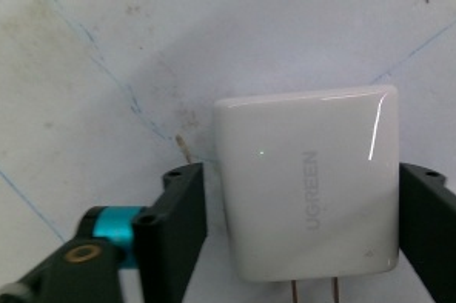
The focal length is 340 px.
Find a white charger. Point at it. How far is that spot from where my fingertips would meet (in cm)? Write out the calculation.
Where the fingertips would meet: at (299, 190), depth ≈ 11.2 cm
White charger: at (307, 143), depth ≈ 8.6 cm
Ahead = object depth - fingertip depth = 8.6 - 11.2 = -2.6 cm
Right of the fingertips ≈ 0.0 cm
Down from the fingertips ≈ -1.2 cm
Distance = sqrt(ahead^2 + right^2 + down^2) = sqrt((-2.6)^2 + 0.0^2 + (-1.2)^2) = 2.9 cm
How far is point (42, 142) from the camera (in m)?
0.106
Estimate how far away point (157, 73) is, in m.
0.101
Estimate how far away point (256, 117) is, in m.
0.085
